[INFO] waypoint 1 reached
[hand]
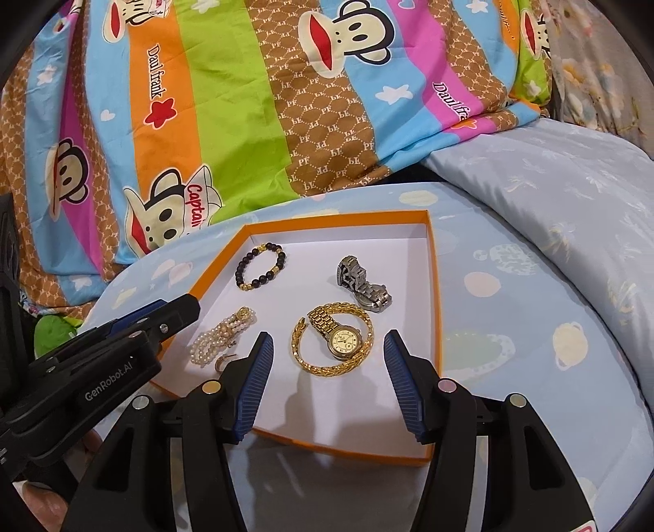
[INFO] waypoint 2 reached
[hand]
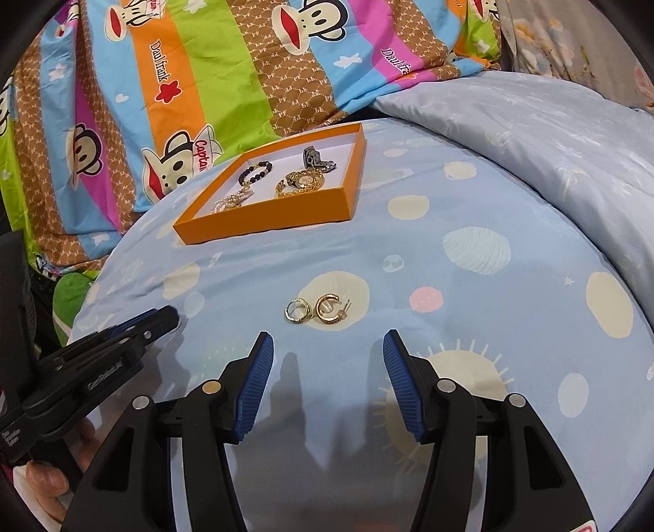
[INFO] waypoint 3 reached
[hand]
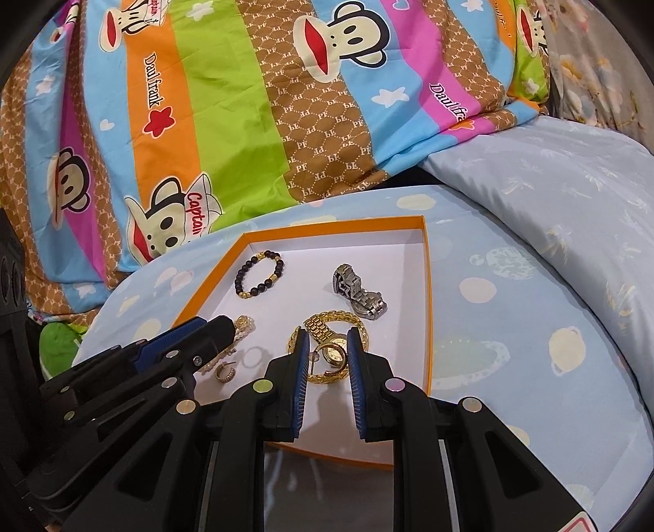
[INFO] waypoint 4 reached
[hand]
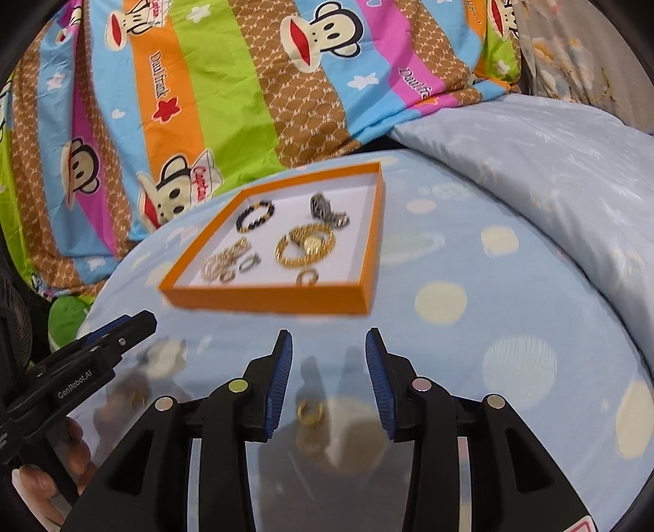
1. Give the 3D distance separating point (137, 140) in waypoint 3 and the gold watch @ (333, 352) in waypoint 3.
51.0cm
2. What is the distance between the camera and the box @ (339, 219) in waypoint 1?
25.3cm
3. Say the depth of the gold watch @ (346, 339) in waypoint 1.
16.1cm
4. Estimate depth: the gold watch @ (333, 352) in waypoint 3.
16.3cm
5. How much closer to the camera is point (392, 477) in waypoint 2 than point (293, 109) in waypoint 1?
28.2cm
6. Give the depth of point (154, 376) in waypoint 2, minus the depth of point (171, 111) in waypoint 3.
-18.3cm
